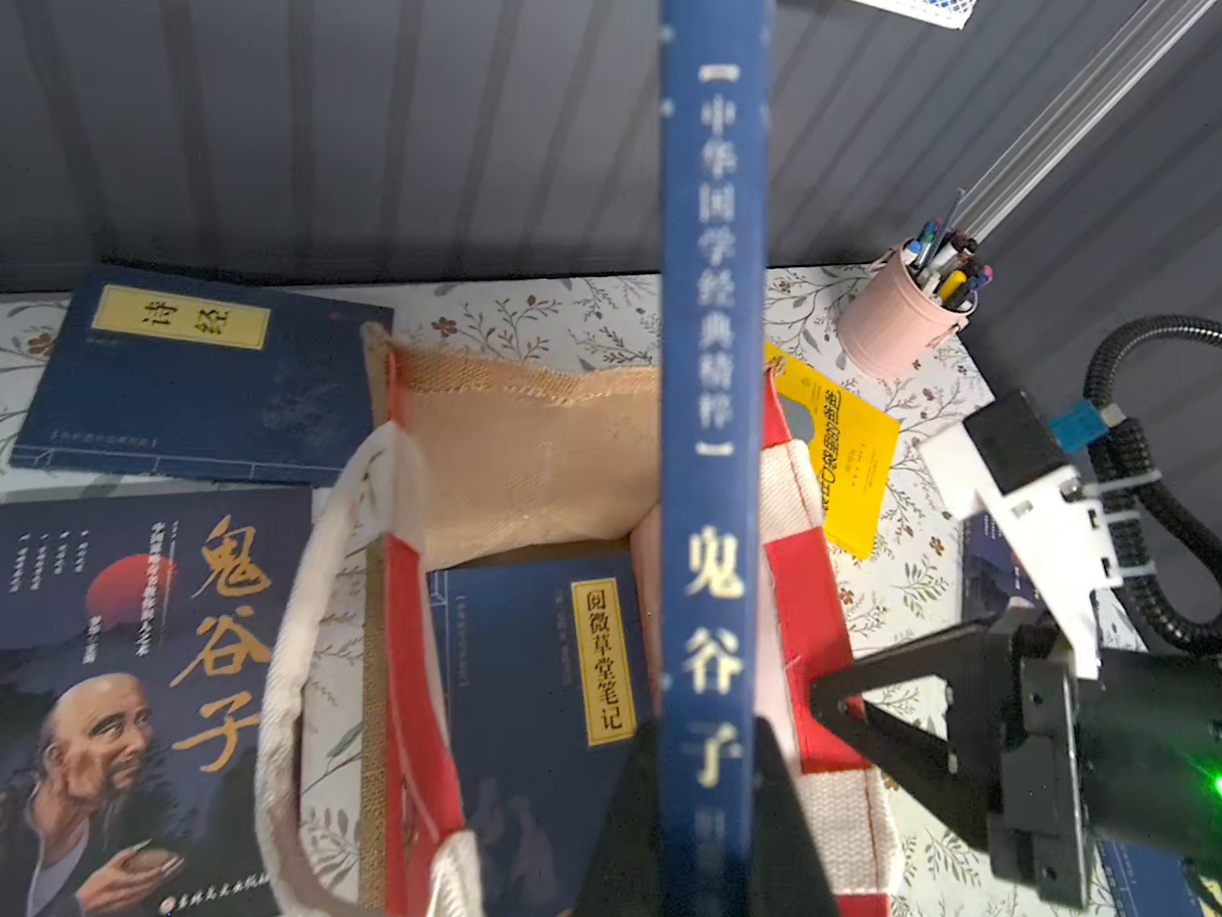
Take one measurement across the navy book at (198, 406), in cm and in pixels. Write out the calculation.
True span ≈ 13.0 cm
Opposite edges: (188, 478), (217, 283)
Span in pixels = sqrt((217 - 188)^2 + (478 - 283)^2) = 197 px
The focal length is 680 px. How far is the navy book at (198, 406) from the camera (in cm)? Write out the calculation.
Distance = focal length * true span / span in pixels = 680 * 13.0 / 197 = 44.9 cm
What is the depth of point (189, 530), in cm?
38.9
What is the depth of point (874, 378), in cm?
73.5
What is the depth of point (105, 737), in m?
0.329
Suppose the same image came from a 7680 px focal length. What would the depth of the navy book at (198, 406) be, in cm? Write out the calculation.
Distance = focal length * true span / span in pixels = 7680 * 13.0 / 197 = 506.8 cm
